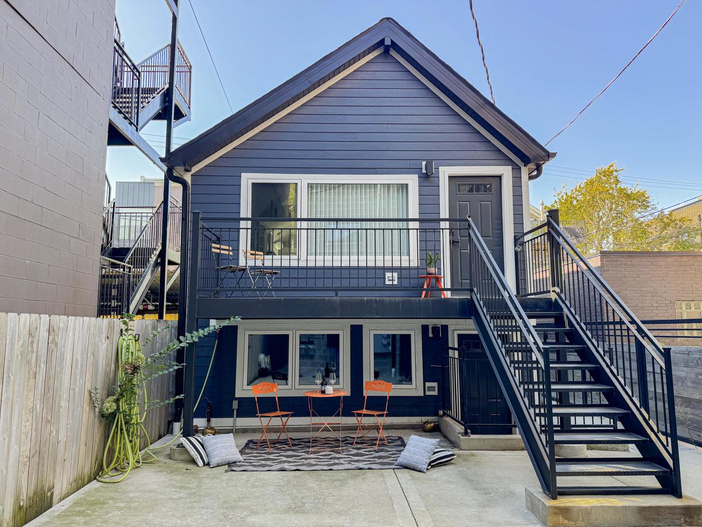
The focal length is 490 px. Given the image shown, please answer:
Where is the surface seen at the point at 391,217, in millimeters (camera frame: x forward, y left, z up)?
(7723, -634, 726)

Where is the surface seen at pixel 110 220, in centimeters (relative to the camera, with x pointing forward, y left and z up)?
(938, 460, 82)

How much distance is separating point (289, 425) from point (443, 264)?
336cm

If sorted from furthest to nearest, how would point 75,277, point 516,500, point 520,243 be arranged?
point 520,243
point 75,277
point 516,500

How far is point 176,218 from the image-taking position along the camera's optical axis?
1282 centimetres

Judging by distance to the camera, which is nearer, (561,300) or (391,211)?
(561,300)

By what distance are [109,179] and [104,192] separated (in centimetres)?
341

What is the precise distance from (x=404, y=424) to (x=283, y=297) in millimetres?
2918

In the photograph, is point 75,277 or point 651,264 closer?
point 75,277

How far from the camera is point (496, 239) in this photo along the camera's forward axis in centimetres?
753

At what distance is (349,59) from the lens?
763 cm

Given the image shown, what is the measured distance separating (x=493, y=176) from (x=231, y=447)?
5.42 meters

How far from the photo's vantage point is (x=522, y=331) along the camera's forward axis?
423cm

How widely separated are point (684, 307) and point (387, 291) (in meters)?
8.73

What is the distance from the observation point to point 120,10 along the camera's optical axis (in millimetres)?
9242

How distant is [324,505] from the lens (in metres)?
4.20

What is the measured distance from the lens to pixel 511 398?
4.70 metres

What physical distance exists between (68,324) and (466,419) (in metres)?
4.58

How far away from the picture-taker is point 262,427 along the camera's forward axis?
6.82m

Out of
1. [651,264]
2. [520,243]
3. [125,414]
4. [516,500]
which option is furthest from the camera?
[651,264]

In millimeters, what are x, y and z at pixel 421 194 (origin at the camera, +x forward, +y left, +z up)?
(7641, -1098, 1075)

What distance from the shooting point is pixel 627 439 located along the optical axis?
418 cm

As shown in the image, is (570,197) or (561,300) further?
(570,197)
